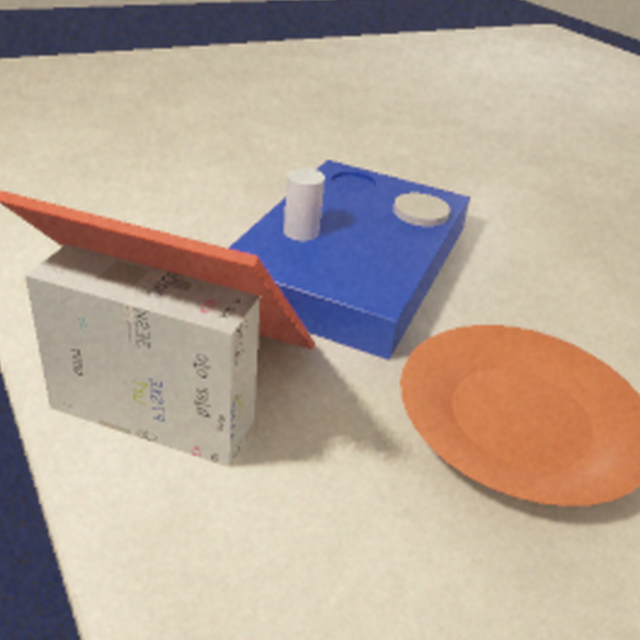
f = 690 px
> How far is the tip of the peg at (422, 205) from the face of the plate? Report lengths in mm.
6
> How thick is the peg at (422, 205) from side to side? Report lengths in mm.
41
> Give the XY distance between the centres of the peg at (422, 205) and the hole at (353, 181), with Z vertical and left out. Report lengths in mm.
67
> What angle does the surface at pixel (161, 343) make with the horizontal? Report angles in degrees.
90
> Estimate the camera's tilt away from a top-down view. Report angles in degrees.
53
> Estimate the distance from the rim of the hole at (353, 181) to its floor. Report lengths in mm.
4
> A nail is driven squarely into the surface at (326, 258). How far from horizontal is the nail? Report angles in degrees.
90
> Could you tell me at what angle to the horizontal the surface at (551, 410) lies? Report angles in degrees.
0
